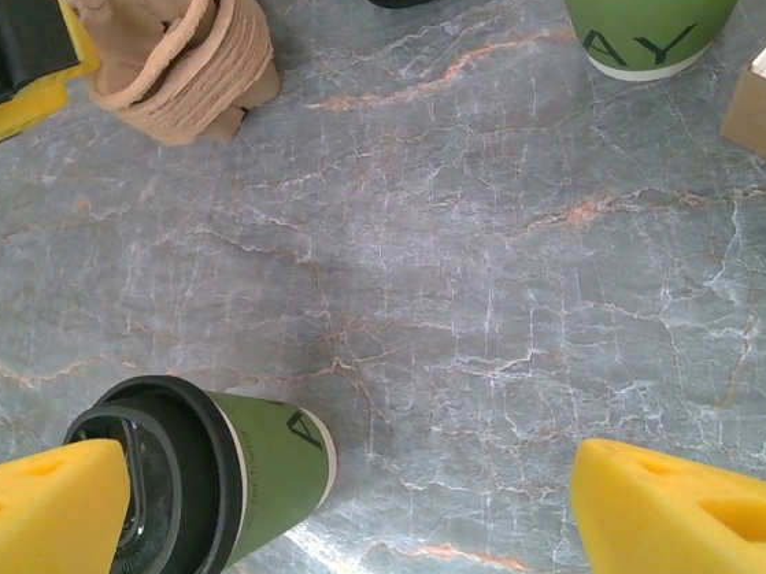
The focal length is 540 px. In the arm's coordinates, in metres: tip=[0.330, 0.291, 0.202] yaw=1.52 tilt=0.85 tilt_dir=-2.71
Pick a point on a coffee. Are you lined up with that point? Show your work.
Coffee: pixel (225, 480)
Going straight down, the gripper lands at: (531, 430)
Gap right in the picture ≈ -0.089 m
Gap up in the picture ≈ -0.015 m
Picture right, in the arm's axes = (cos(yaw), sin(yaw)) = (cos(1.52), sin(1.52)) = (0.051, 0.999)
Picture up, in the arm's axes = (-sin(yaw), cos(yaw)) = (-0.999, 0.051)
Move = gap right × picture right + gap up × picture up = -0.089 × (0.051, 0.999) + (-0.015) × (-0.999, 0.051) = (0.010, -0.090) m
New position = tip + move = (0.330, 0.291) + (0.010, -0.090) = (0.340, 0.201) m
Distance to move = √(0.010² + (-0.090)²) = 0.091 m
Lined up (within 0.02 m)? 0.091 ≥ 0.02, so no
